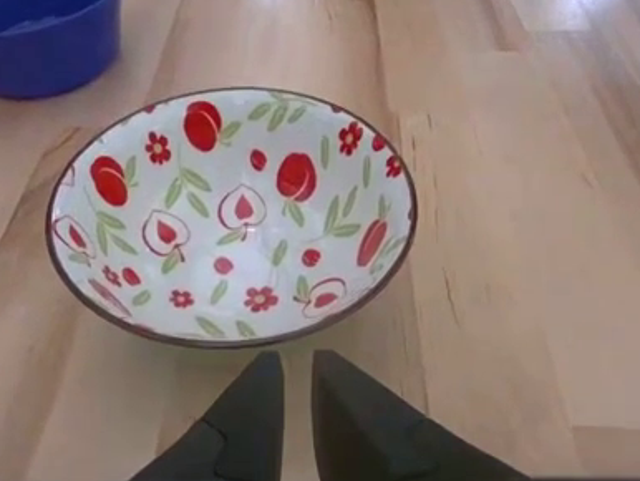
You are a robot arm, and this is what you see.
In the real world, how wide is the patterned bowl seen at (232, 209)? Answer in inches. About 4.6 inches.
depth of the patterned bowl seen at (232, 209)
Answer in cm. 22.9 centimetres, roughly.
